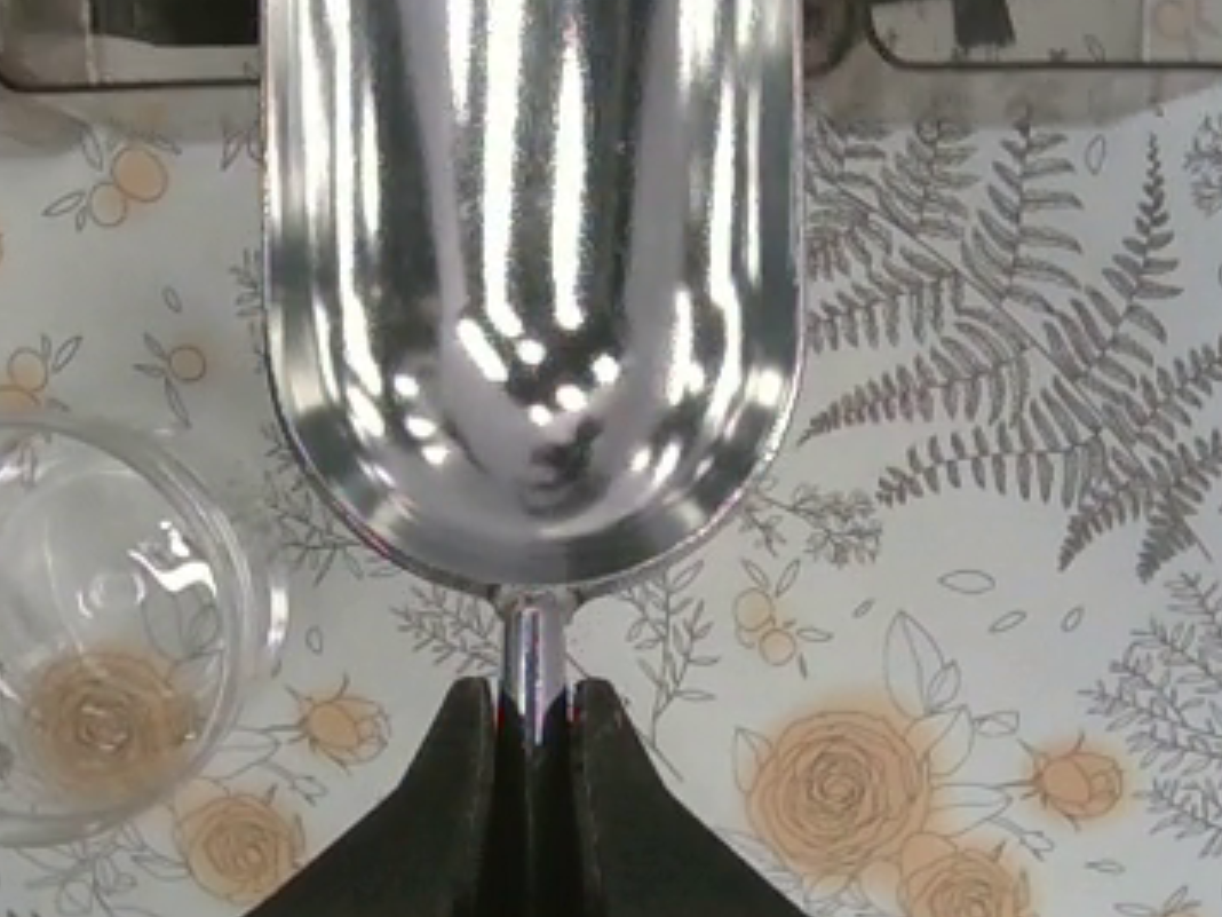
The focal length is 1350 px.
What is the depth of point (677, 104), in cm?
12.4
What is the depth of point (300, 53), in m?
0.122
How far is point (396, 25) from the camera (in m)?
0.119
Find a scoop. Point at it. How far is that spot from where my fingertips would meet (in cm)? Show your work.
Where the fingertips would meet: pixel (541, 704), depth ≈ 14.9 cm
Scoop: pixel (533, 300), depth ≈ 12.3 cm
Forward = object depth - fingertip depth = 12.3 - 14.9 = -2.6 cm
Right of the fingertips ≈ 0.0 cm
Down from the fingertips ≈ -4.0 cm
Distance = √(forward² + right² + down²) = √((-2.6)² + 0.0² + (-4.0)²) = 4.8 cm
